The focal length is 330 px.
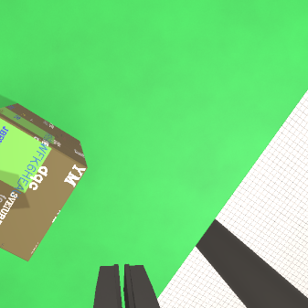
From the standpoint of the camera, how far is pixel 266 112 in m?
0.31

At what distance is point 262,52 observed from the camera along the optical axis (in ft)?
0.97

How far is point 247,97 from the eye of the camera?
0.30 meters

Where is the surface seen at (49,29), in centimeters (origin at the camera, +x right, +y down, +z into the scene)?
(-8.0, -9.5, 24.6)

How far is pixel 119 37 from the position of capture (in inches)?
10.29

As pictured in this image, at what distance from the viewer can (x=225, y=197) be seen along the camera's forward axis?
0.31m

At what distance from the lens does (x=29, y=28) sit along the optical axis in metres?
0.24

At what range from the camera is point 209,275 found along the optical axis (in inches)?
54.79

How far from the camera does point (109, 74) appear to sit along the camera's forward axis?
26.5cm
